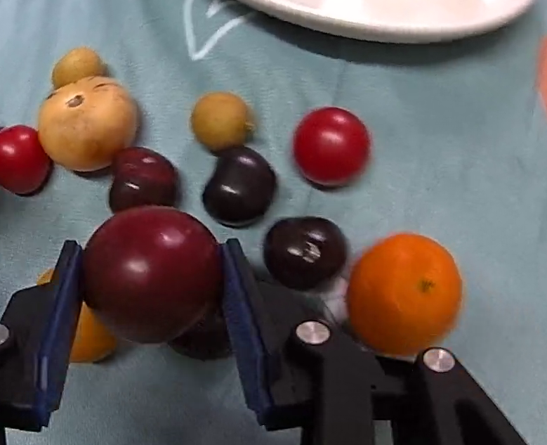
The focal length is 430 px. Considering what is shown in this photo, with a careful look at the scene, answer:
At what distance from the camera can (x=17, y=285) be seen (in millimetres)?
165

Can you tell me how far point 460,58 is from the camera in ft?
0.649

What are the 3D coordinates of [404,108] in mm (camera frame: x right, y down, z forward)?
(63, -49, 190)

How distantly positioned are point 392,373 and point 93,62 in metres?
0.184

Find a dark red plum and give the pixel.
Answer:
(152, 273)

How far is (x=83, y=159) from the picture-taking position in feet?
0.538

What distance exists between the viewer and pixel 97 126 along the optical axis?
0.529ft

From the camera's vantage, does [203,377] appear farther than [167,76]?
No

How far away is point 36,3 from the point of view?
21.5 cm

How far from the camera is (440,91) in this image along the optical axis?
0.192 m

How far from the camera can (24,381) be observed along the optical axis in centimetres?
6.3

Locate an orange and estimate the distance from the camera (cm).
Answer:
(403, 292), 13.9 cm

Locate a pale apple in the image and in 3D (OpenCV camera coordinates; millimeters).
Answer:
[88,122], at (-75, -40, 160)

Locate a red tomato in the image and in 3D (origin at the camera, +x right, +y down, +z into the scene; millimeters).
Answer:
[331, 145], at (23, -28, 163)

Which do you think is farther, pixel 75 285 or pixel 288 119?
pixel 288 119

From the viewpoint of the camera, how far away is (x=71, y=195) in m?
0.180

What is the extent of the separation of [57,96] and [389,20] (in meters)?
0.168

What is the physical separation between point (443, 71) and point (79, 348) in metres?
0.200

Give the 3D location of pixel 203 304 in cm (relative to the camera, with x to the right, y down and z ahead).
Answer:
(-1.8, 2.2, 11.4)

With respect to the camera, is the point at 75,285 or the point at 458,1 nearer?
the point at 75,285

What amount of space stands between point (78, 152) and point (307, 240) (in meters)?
0.098
